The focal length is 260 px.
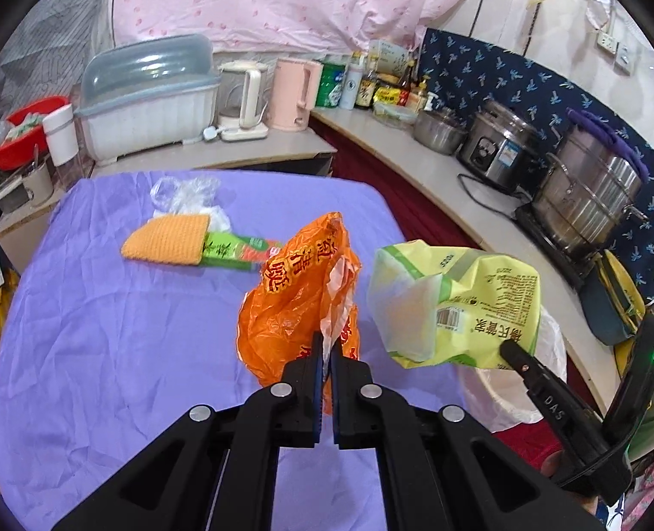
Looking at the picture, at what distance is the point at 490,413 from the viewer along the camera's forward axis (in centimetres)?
26.0

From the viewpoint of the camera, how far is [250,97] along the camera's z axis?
566 millimetres

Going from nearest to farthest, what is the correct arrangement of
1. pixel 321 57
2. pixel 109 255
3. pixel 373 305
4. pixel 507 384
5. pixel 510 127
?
pixel 373 305 → pixel 507 384 → pixel 109 255 → pixel 510 127 → pixel 321 57

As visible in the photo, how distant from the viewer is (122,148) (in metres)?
0.47

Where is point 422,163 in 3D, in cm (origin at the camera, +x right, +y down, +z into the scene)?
(26.4, -28.4, 65.8)

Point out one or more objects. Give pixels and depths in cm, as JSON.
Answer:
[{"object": "lidded dish-drainer box", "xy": [148, 105], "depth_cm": 43.1}]

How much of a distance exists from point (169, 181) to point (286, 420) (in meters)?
0.43

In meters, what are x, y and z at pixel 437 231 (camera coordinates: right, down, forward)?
(0.278, -0.088, 0.619)

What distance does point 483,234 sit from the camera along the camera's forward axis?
0.48m

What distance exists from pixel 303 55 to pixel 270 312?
102.1 cm

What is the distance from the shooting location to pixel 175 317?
0.26 m

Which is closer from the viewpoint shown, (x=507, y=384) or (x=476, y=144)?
(x=507, y=384)

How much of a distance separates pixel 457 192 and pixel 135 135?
0.82m

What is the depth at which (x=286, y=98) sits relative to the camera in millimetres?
685

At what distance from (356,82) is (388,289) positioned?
3.095 ft

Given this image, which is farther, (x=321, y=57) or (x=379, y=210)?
(x=321, y=57)

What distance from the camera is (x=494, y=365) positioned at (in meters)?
0.19

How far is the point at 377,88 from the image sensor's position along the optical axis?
0.89 meters
